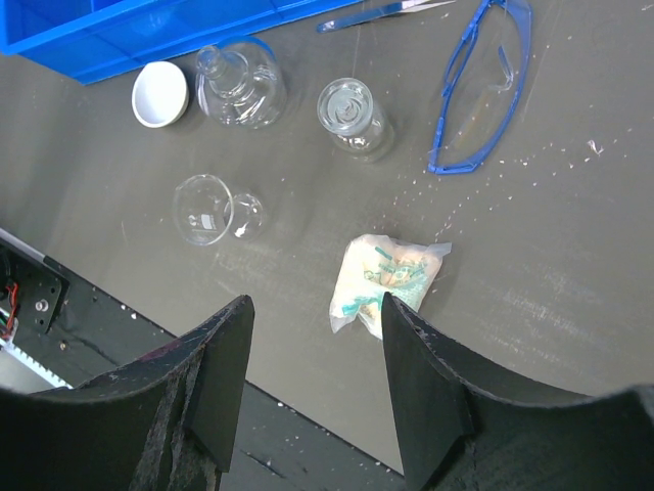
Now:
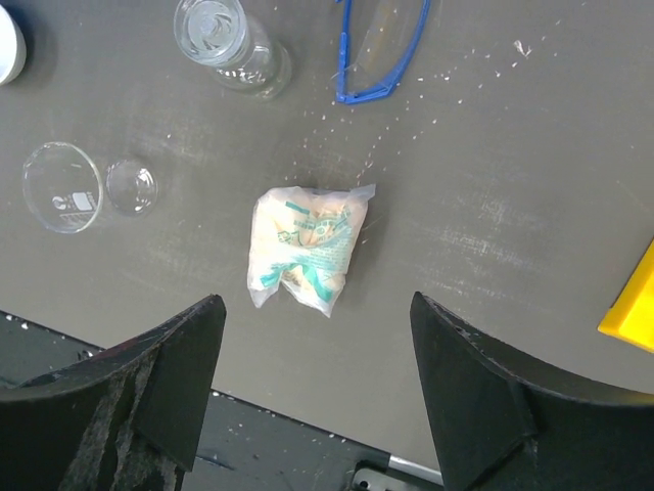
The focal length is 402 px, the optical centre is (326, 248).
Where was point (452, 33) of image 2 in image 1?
[534, 128]
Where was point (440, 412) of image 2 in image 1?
on the gripper
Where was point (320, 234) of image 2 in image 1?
[398, 278]
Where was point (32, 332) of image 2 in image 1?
[138, 323]
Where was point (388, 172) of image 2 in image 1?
[464, 234]
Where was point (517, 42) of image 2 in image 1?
[591, 141]
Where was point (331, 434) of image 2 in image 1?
[377, 462]
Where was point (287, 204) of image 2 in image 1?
[376, 248]
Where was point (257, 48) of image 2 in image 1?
[372, 123]
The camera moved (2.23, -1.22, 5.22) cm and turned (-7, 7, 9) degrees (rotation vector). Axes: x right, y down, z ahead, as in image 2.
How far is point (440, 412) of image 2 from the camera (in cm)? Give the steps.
In image 1: it moves with the camera, so can't triangulate
Estimated depth ≈ 11.2 cm
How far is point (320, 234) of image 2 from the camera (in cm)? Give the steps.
In image 1: (398, 278)
Lens distortion: small
Without the rotation = (398, 278) rotated by (7, -7, -9) degrees = (348, 221)
Parallax in x = 348 − 320 = 28 px
Pixels from centre = 348 − 326 = 22 px
Depth = (focal length × move right − pixels from centre × move ahead) / parallax = (402 × 2.23 − 22 × 5.22) / 28 = (896.46 − 114.84) / 28 = 781.62 / 28 = 27.9 cm
